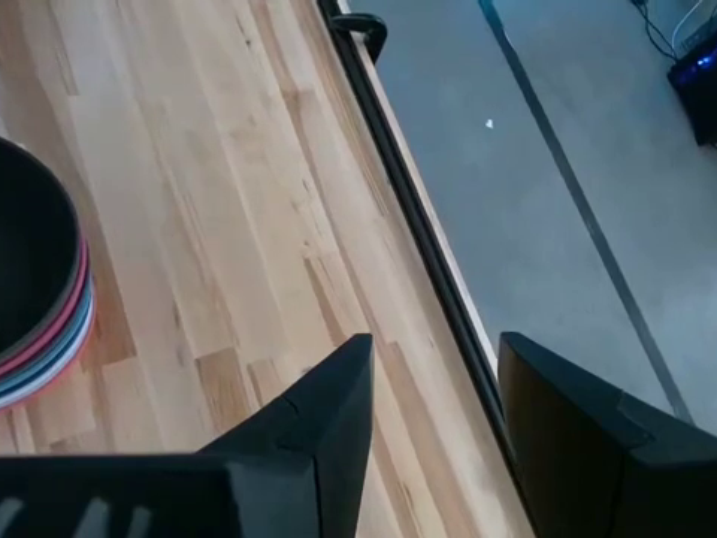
Distance of the spot at pixel (296,70) from the lens?
[a] 1193 mm
[b] 627 mm
[c] 330 mm
[b] 627 mm
Between the spot at pixel (553,513) and the spot at pixel (75,313), which is further from where the shot was taken?
[a] the spot at pixel (553,513)
[b] the spot at pixel (75,313)
[b] the spot at pixel (75,313)
Give the depth of the spot at pixel (599,432) relative to the camera.
[a] 61 mm
[b] 98 mm
[a] 61 mm
Find the distance between the spot at pixel (329,32) and the camera.
[a] 666 mm
[b] 408 mm
[a] 666 mm
Of the two, the spot at pixel (531,57) and the spot at pixel (215,311), which one is farther back?
[a] the spot at pixel (215,311)
[b] the spot at pixel (531,57)
[b] the spot at pixel (531,57)
